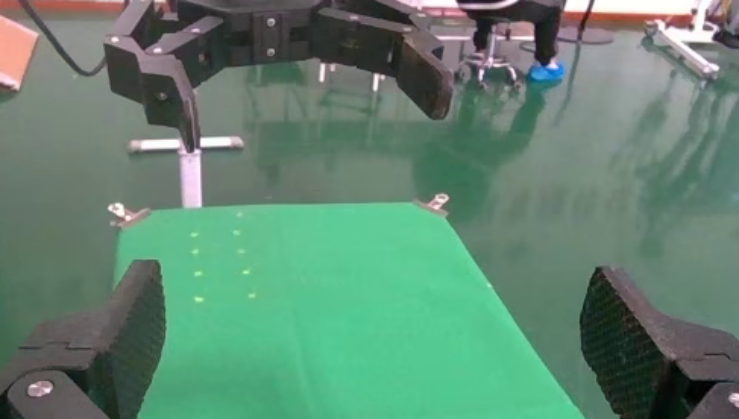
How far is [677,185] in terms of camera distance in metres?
2.698

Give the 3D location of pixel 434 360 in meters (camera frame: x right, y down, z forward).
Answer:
(0.087, 0.204, 0.886)

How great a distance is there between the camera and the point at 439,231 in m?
1.164

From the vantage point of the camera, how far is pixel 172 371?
2.768 feet

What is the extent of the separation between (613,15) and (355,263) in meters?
3.951

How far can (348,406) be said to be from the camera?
0.811m

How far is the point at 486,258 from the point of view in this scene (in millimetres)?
2219

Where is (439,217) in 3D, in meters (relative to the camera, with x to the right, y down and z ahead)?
(0.124, 0.017, 1.198)

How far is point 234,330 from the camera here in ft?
2.996

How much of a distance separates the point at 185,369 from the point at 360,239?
1.286ft

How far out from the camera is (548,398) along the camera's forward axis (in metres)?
0.839

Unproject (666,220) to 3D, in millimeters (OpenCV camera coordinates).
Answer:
(1086, 45, 2473)

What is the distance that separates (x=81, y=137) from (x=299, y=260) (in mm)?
1827

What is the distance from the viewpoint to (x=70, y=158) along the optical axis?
7.830ft

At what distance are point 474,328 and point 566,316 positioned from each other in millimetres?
1124

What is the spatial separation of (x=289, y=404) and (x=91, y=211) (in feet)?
4.983

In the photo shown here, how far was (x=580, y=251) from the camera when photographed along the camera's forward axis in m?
2.273

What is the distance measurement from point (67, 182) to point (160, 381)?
5.328 ft
